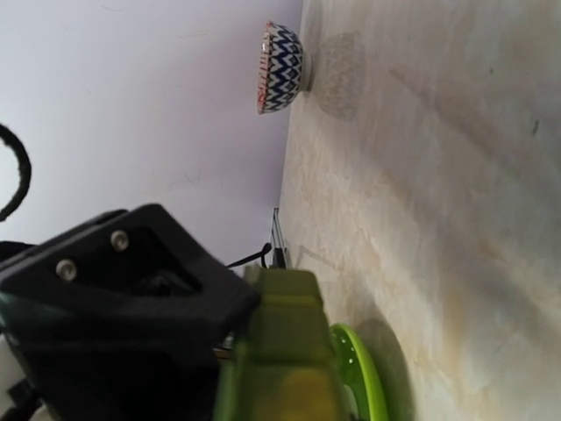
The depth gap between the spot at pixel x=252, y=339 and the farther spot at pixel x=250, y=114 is sixty-two centimetres.
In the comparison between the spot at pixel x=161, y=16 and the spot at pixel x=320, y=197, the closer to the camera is the spot at pixel x=320, y=197.
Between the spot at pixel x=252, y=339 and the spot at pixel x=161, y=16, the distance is sixty-six centimetres.
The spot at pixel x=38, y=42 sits sixty-four centimetres from the camera.
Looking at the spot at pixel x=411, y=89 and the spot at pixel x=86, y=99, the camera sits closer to the spot at pixel x=411, y=89.
